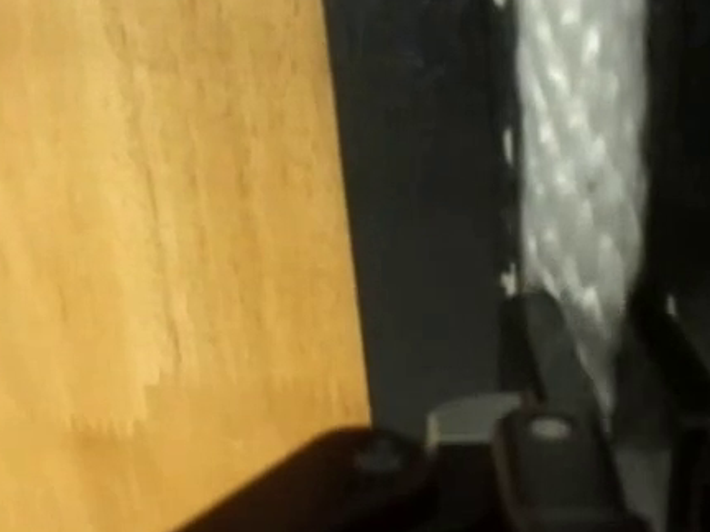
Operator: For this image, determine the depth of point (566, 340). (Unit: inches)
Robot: about 6.0 inches
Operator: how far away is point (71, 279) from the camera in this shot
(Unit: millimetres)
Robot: about 268 millimetres
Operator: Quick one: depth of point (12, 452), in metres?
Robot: about 0.301 metres
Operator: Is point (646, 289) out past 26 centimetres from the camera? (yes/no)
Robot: no
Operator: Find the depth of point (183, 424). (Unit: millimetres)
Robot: about 282 millimetres
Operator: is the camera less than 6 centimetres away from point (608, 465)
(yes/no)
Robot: no
